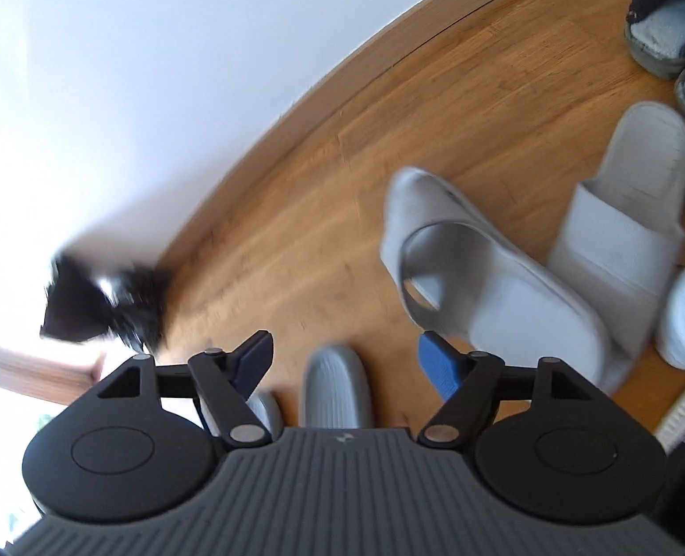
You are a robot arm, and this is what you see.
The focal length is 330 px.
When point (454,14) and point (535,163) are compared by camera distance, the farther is point (454,14).
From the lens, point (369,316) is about 13.3 in away.
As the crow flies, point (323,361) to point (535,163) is 11.4 in.
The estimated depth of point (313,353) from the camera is 14.2 in.
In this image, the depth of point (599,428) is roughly 1.9 in.
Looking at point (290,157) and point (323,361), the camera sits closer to point (323,361).
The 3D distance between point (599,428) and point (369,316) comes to 11.4 in.
